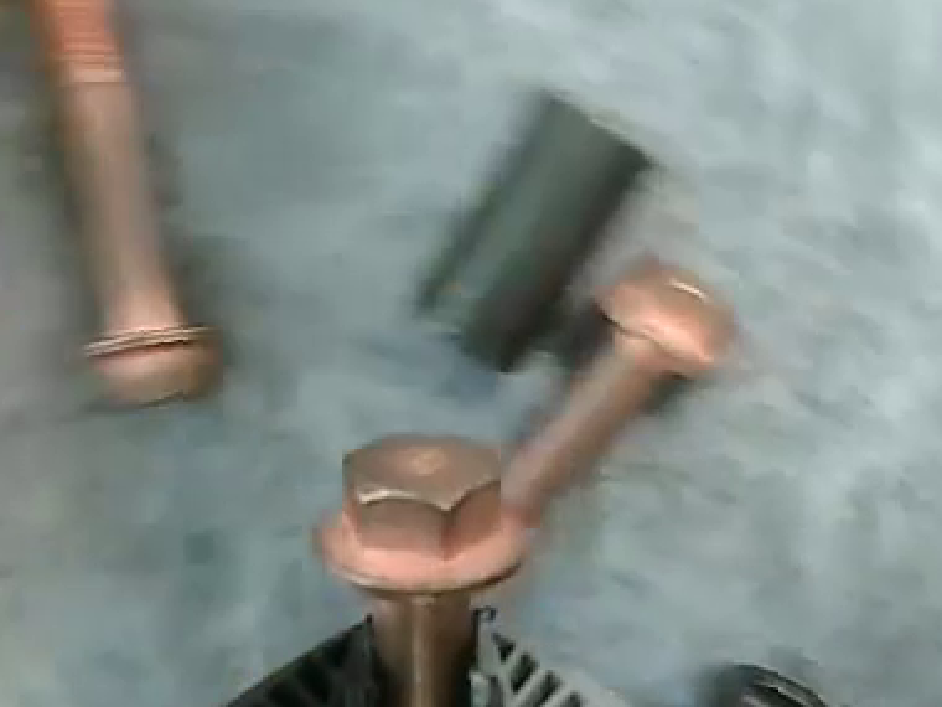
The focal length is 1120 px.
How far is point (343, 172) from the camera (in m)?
0.170
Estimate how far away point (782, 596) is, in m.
0.166
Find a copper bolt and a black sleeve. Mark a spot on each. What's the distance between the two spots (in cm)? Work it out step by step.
Copper bolt: pixel (420, 546), depth ≈ 10.8 cm
Black sleeve: pixel (536, 229), depth ≈ 14.6 cm
Offset across the image ≈ 4.2 cm
Depth offset = 14.6 - 10.8 = 3.8 cm
Straight-line distance = sqrt(offset across the image^2 + depth offset^2) = sqrt(4.2^2 + 3.8^2) = 5.7 cm
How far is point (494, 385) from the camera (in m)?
0.170
